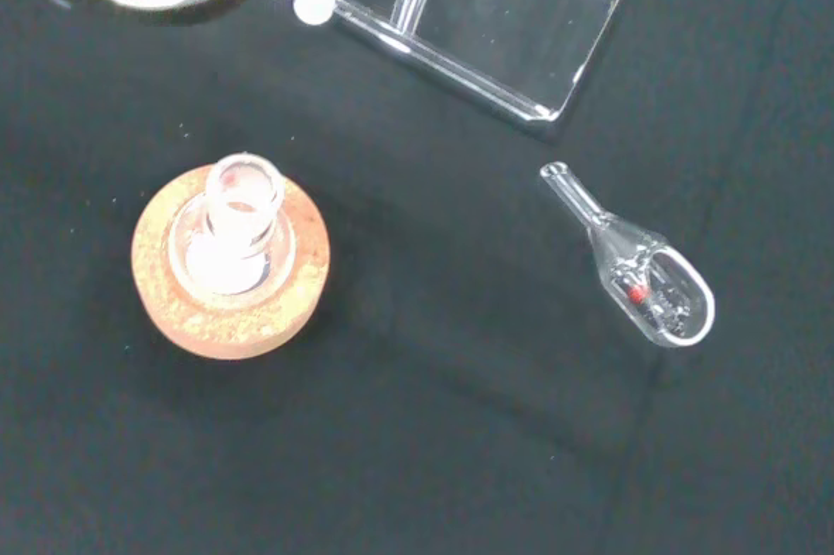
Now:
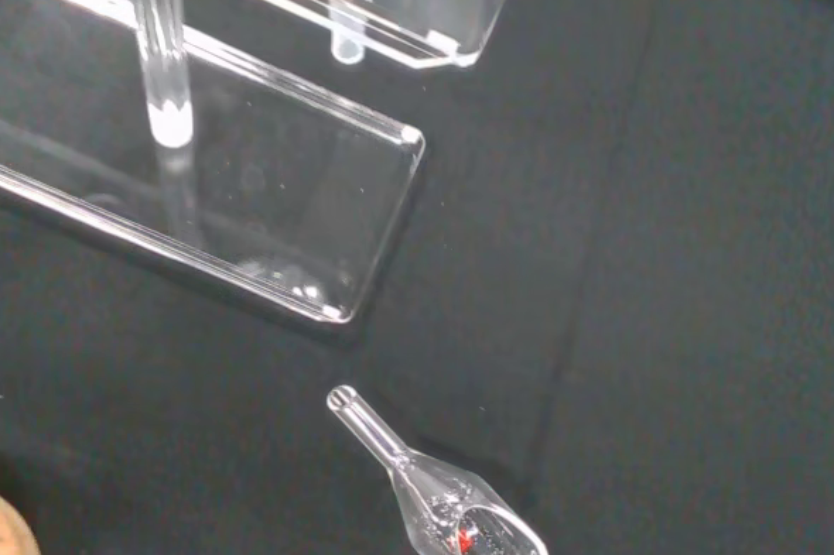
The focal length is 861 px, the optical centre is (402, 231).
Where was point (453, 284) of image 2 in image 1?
[639, 104]
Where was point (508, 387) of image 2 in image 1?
[682, 187]
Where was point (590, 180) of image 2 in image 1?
[757, 36]
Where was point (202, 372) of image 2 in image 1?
[441, 143]
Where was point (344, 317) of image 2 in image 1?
[551, 115]
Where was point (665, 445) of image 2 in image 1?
[810, 247]
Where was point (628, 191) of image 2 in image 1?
[789, 49]
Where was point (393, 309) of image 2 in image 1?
[590, 117]
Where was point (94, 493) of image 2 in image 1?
[361, 217]
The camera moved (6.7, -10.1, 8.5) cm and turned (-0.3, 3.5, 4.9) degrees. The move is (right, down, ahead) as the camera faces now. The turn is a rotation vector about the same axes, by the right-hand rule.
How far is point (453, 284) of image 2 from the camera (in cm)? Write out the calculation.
In image 1: (639, 104)
Lens distortion: small
With the camera's turn undone = (639, 104) rotated by (0.3, -3.5, -4.9) degrees = (572, 84)
Disparity in y = 84 − 284 = -200 px
Pixels from centre = 84 − 231 = -147 px
Depth = (focal length × move down − pixels from centre × move ahead) / disparity = (861 × (-10.1) − (-147) × 8.5) / (-200) = (-8696.1 − (-1249.5)) / (-200) = -7446.6 / (-200) = 37.2 cm
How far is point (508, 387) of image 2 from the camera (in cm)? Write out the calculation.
In image 1: (682, 187)
Lens distortion: small
With the camera's turn undone = (682, 187) rotated by (0.3, -3.5, -4.9) degrees = (620, 162)
Disparity in y = 162 − 387 = -225 px
Pixels from centre = 162 − 231 = -69 px
Depth = (focal length × move down − pixels from centre × move ahead) / disparity = (861 × (-10.1) − (-69) × 8.5) / (-225) = (-8696.1 − (-586.5)) / (-225) = -8109.6 / (-225) = 36.0 cm
